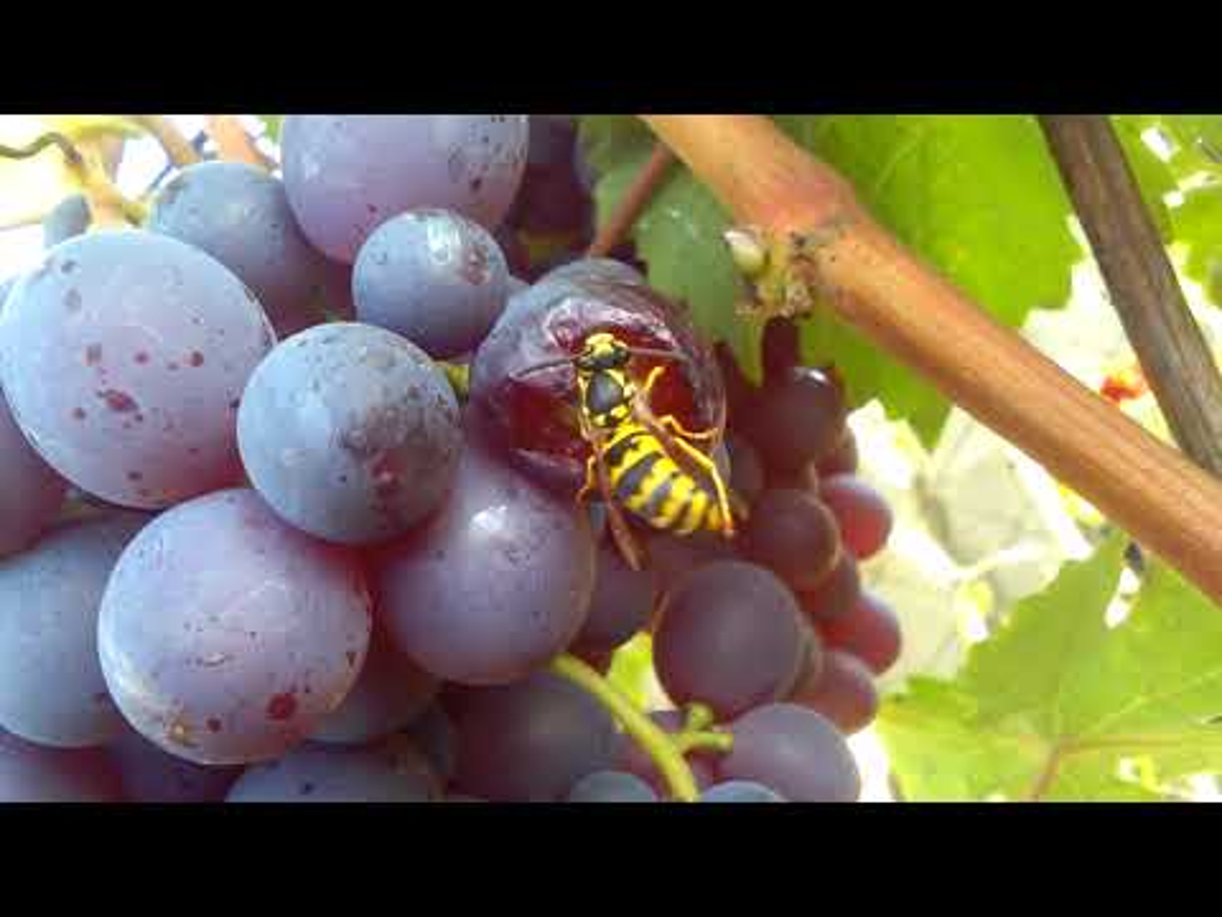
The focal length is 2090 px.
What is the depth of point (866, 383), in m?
0.190
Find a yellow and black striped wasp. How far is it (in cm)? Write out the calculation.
Pixel: (642, 449)
Opposite edges: (586, 340), (688, 533)
Size in pixels = √((688 - 586)² + (533 - 340)²) = 218 px
True size ≈ 1.5 cm
Distance = focal length · true size / size in pixels = 2090 · 1.5 / 218 = 14.4 cm
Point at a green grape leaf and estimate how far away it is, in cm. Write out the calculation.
Pixel: (912, 192)
Opposite edges: (602, 217), (1070, 233)
Size in pixels = √((1070 - 602)² + (233 - 217)²) = 468 px
True size ≈ 4.2 cm
Distance = focal length · true size / size in pixels = 2090 · 4.2 / 468 = 18.8 cm
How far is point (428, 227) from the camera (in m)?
0.136
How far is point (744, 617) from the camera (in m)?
0.170
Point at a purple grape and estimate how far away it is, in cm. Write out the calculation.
Pixel: (230, 630)
Opposite edges: (108, 681), (362, 576)
Size in pixels = √((362 - 108)² + (681 - 576)²) = 275 px
True size ≈ 1.7 cm
Distance = focal length · true size / size in pixels = 2090 · 1.7 / 275 = 12.9 cm
